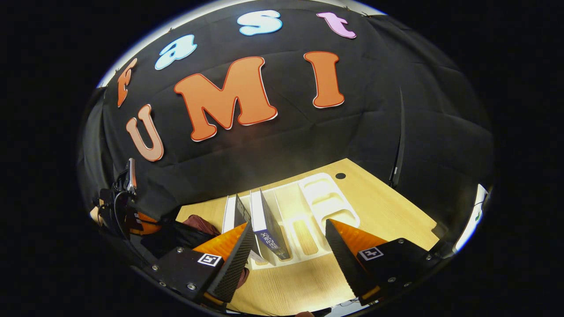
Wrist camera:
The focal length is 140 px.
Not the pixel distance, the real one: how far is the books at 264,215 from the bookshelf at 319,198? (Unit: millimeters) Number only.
172
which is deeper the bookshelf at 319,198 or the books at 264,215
bookshelf
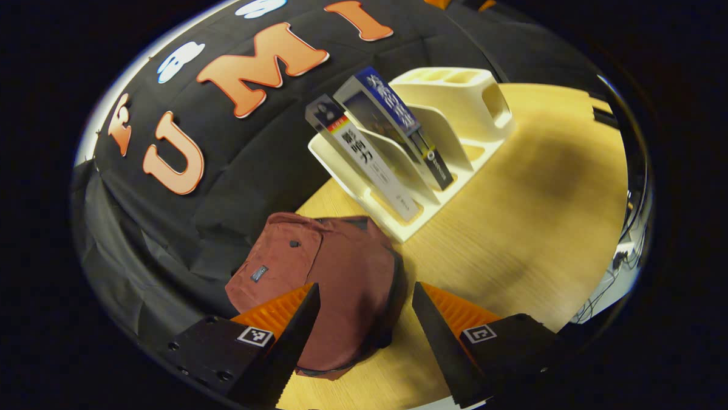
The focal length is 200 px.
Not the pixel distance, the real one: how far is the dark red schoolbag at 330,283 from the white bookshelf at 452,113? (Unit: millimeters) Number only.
400
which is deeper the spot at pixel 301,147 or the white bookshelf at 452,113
spot at pixel 301,147
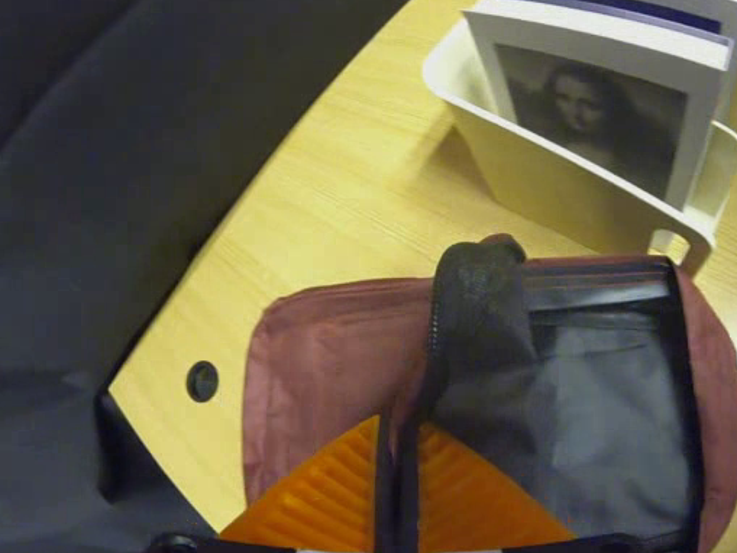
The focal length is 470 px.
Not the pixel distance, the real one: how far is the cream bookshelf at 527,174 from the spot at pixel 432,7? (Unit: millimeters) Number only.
448
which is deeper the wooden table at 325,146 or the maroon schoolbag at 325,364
wooden table
